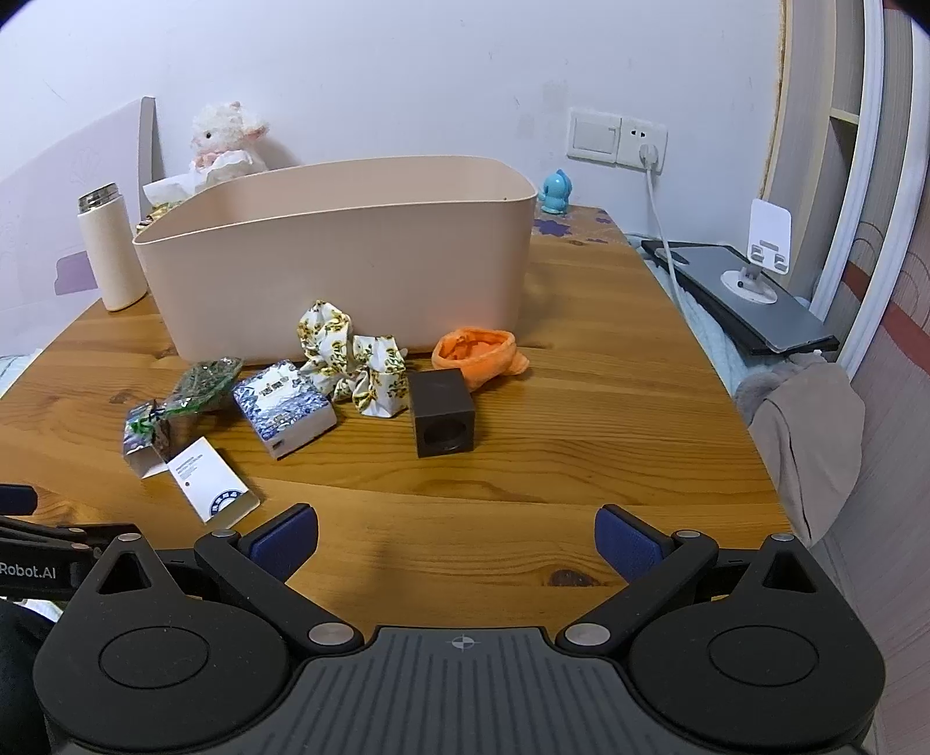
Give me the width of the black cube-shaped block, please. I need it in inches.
1.3 in

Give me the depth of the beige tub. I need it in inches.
9.7 in

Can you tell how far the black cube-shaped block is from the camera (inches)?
9.2 in

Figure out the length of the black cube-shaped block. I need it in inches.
1.9 in

